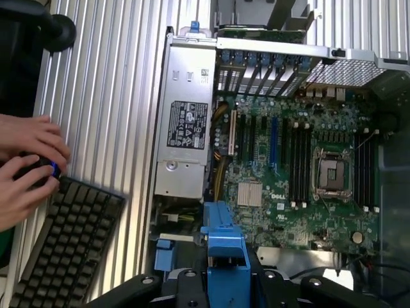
Where along the depth axis is point 112,106, counting from the camera? Answer: 51.8 cm
Could you estimate how far point 329,223 is from the camera? Answer: 46.9 cm
Which is the far one, the black keyboard seen at 65,237 or point 106,43? Answer: point 106,43
Depth to point 276,172, please. Answer: 46.8 cm
